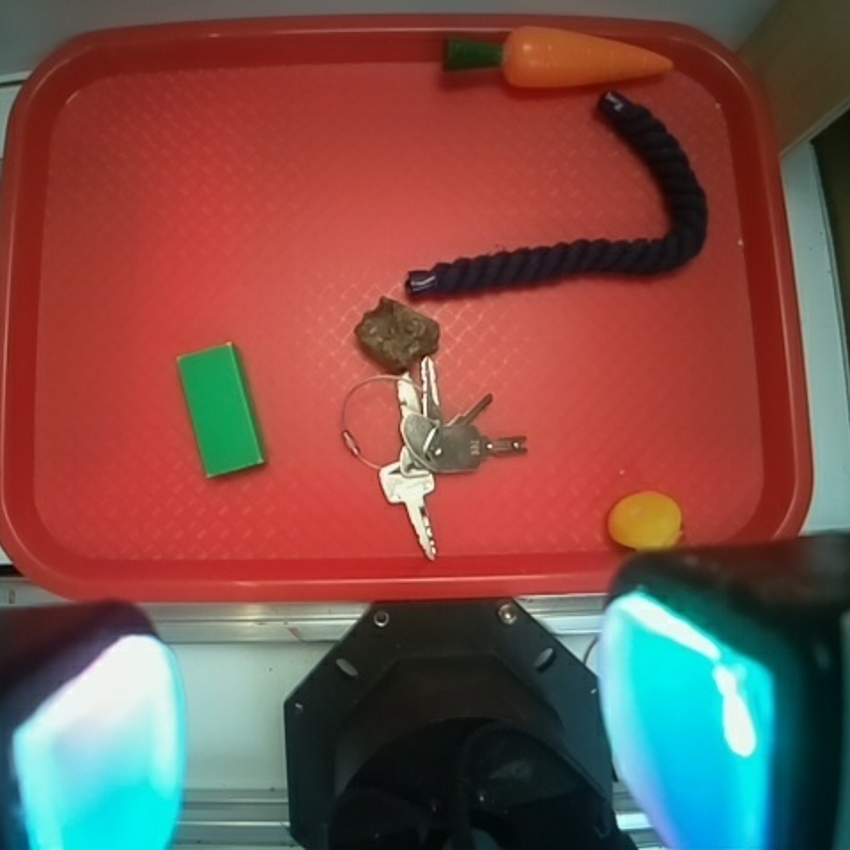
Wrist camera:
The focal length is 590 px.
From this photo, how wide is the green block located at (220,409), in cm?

3.3 cm.

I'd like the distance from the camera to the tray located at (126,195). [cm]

31.3 cm.

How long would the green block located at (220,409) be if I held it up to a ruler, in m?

0.066 m.

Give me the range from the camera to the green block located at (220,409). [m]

0.297 m.

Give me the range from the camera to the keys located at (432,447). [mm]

300 mm.

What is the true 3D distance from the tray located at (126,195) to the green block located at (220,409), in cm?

13.4 cm.

